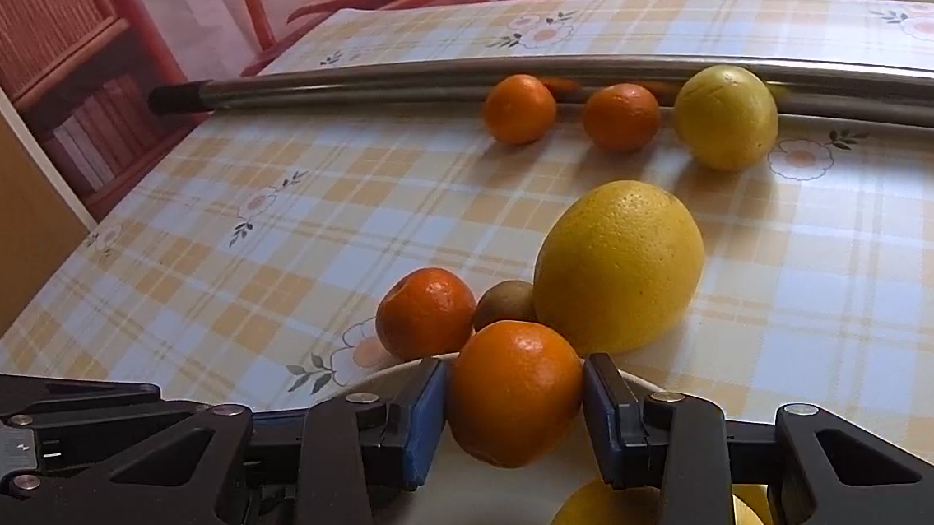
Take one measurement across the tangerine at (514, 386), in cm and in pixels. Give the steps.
Real size ≈ 3.2 cm
Edge pixels: (503, 467), (524, 322)
Apparent size = √((524 - 503)² + (467 - 322)²) = 147 px
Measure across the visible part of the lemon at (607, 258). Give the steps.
Real size ≈ 5.2 cm
Edge pixels: (558, 219), (680, 318)
Apparent size = √((680 - 558)² + (318 - 219)²) = 157 px
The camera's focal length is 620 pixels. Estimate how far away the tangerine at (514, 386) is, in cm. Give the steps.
Depth = focal length × real size / apparent size = 620 × 3.2 / 147 = 13.5 cm
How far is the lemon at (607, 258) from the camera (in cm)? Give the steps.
Depth = focal length × real size / apparent size = 620 × 5.2 / 157 = 20.5 cm
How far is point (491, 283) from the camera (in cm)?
26.2
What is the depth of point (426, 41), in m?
0.487
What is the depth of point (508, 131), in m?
0.318
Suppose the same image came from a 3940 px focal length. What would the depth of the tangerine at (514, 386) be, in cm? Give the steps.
Depth = focal length × real size / apparent size = 3940 × 3.2 / 147 = 85.8 cm
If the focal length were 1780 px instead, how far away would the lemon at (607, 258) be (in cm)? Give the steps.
Depth = focal length × real size / apparent size = 1780 × 5.2 / 157 = 59.0 cm
